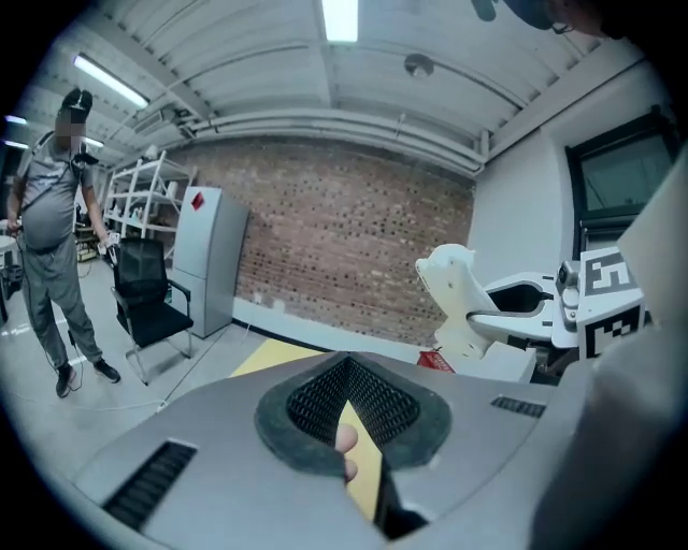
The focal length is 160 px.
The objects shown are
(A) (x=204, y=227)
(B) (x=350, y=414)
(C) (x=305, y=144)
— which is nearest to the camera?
(B) (x=350, y=414)

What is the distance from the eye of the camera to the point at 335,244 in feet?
5.522

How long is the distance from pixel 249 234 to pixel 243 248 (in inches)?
7.20

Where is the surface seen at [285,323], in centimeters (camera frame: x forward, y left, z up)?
(176.8, 68.8, -60.0)

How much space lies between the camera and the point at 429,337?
1.723 metres

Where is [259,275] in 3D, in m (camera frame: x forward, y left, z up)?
(1.734, 0.977, -0.038)

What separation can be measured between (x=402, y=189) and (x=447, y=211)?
574mm

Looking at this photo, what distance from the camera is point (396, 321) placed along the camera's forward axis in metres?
1.726

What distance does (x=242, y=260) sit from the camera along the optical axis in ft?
5.653

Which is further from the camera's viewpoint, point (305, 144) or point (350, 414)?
point (305, 144)

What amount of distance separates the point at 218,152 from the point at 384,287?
2.847 m

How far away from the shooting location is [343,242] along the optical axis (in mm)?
1678

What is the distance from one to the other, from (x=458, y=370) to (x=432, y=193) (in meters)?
1.874

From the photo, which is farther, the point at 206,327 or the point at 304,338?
the point at 304,338

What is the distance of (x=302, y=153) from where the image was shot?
5.234 ft

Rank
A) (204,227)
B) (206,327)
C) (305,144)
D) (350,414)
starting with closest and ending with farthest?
(350,414) < (204,227) < (206,327) < (305,144)

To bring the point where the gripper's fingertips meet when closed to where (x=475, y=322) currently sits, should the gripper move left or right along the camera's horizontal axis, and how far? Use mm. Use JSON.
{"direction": "right", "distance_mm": 141}

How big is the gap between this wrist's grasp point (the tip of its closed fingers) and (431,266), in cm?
14.0

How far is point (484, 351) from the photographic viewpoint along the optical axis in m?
0.152

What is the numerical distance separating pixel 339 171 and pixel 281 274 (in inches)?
51.52

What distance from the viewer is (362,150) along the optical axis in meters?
1.577

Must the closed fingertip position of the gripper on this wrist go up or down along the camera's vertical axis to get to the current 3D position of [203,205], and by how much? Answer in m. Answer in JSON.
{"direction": "up", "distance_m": 0.646}

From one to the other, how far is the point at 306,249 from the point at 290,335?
40.04 inches

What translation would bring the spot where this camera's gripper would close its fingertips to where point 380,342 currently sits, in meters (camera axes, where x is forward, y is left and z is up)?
(1.644, -0.396, -0.752)

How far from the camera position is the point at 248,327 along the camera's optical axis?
174.9cm

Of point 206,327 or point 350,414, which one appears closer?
point 350,414

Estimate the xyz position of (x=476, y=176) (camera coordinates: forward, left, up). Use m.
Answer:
(1.490, -1.620, 1.177)
